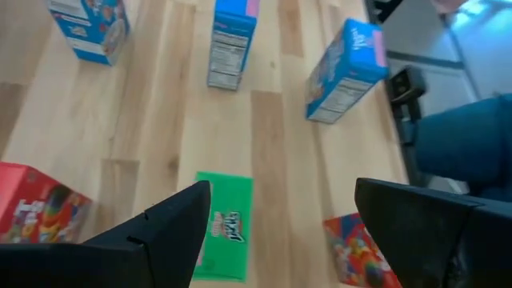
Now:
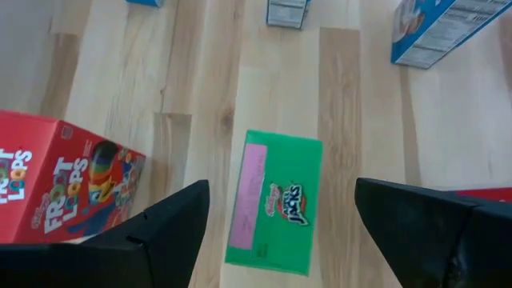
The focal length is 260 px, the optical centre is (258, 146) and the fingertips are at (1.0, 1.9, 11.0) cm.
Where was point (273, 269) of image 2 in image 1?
[217, 279]
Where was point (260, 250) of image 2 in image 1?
[208, 265]
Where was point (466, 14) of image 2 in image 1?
[348, 89]
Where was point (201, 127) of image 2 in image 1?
[148, 172]
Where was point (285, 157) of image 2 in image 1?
[226, 191]
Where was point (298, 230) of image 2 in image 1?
[237, 246]
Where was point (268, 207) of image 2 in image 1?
[213, 230]
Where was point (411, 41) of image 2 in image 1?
[318, 104]
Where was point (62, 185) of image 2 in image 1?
[18, 226]
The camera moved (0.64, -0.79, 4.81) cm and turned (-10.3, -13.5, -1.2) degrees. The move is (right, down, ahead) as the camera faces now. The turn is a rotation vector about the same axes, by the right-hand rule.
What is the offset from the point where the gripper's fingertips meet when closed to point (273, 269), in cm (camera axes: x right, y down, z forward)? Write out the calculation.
Same point in image 1: (217, 279)
Lens distortion: small
With the camera's turn undone = (217, 279) rotated by (10.3, 13.5, 1.2) degrees = (277, 223)
Parallax in y = 223 - 269 = -46 px
Pixels from centre = 223 - 146 = 77 px
Depth = (focal length * move down - pixels from centre * move ahead) / parallax = (260 * (-0.79) - 77 * 4.81) / (-46) = (-205.4 - 370.37) / (-46) = -575.77 / (-46) = 12.5 cm
Right of the camera = (x - centre x) * depth / focal length = (273 - 258) * 12.5 / 260 = 0.7 cm
Down from the camera = (y - centre y) * depth / focal length = (269 - 146) * 12.5 / 260 = 5.9 cm
Offset = (right, down, depth) - fingertips = (0.7, 5.9, 12.5) - (1.0, 1.9, 11.0) = (-0.3, 4.0, 1.5) cm
Would the fingertips close on that exact spot? no
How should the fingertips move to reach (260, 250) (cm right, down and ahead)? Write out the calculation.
Same point in image 1: (208, 265)
Lens distortion: small
With the camera's turn undone = (208, 265) rotated by (10.3, 13.5, 1.2) degrees = (269, 210)
Parallax in y = 210 - 250 = -40 px
Pixels from centre = 210 - 146 = 64 px
Depth = (focal length * move down - pixels from centre * move ahead) / parallax = (260 * (-0.79) - 64 * 4.81) / (-40) = (-205.4 - 307.84) / (-40) = -513.24 / (-40) = 12.8 cm
Right of the camera = (x - centre x) * depth / focal length = (260 - 258) * 12.8 / 260 = 0.1 cm
Down from the camera = (y - centre y) * depth / focal length = (250 - 146) * 12.8 / 260 = 5.1 cm
Offset = (right, down, depth) - fingertips = (0.1, 5.1, 12.8) - (1.0, 1.9, 11.0) = (-0.9, 3.2, 1.8) cm
Would the fingertips close on that exact spot? no
